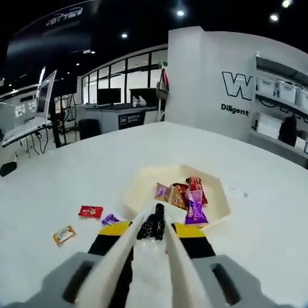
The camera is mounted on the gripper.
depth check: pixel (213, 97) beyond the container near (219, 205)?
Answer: yes
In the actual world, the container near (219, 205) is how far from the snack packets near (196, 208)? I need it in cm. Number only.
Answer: 6.1
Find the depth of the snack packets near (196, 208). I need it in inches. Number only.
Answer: 8.3
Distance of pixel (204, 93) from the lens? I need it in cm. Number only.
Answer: 216.1
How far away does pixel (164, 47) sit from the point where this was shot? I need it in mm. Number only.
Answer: 2578
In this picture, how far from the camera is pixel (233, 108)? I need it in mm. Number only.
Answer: 1980
